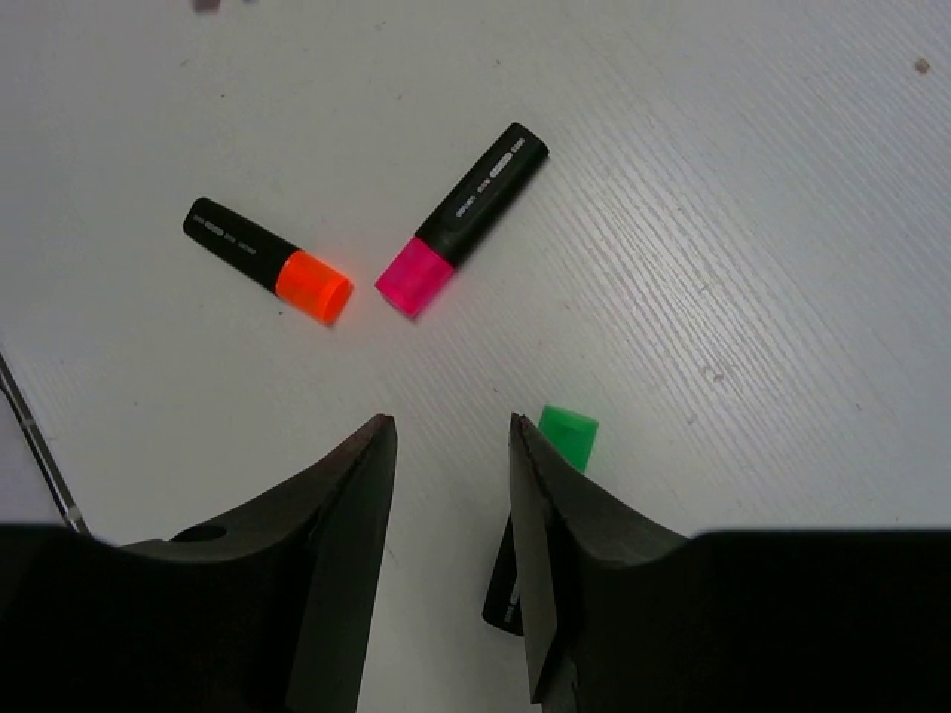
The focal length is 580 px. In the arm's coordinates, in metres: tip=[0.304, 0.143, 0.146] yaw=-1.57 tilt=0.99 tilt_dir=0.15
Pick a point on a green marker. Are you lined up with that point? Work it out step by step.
Green marker: pixel (568, 440)
Going straight down, the gripper lands at: (526, 423)
Gap right in the picture ≈ 0.020 m
Gap up in the picture ≈ -0.007 m
Picture right, in the arm's axes = (cos(yaw), sin(yaw)) = (cos(-1.57), sin(-1.57)) = (0.001, -1.000)
Picture up, in the arm's axes = (-sin(yaw), cos(yaw)) = (1.000, 0.001)
Move = gap right * picture right + gap up * picture up = 0.020 * (0.001, -1.000) + (-0.007) * (1.000, 0.001) = (-0.007, -0.020) m
Goal = tip + move = (0.304, 0.143) + (-0.007, -0.020) = (0.297, 0.123) m
Length of the move = sqrt((-0.007)^2 + (-0.020)^2) = 0.021 m
Lined up (within 0.02 m)? 0.021 >= 0.02, so no
